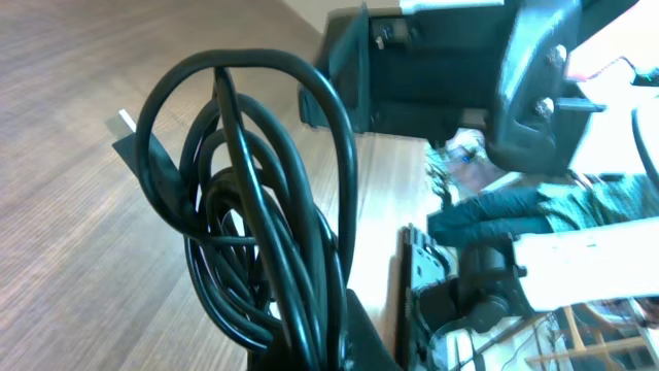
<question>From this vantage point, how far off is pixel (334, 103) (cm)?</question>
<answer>approximately 8.2 cm</answer>
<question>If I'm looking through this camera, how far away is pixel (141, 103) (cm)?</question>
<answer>approximately 37.7 cm</answer>
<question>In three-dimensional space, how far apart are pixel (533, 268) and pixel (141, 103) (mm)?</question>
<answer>approximately 456 mm</answer>
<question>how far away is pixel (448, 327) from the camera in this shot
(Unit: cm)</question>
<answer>approximately 40.2 cm</answer>
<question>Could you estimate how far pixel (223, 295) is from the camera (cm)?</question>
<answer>approximately 11.7 cm</answer>
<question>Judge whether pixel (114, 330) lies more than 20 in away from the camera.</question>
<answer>nope</answer>
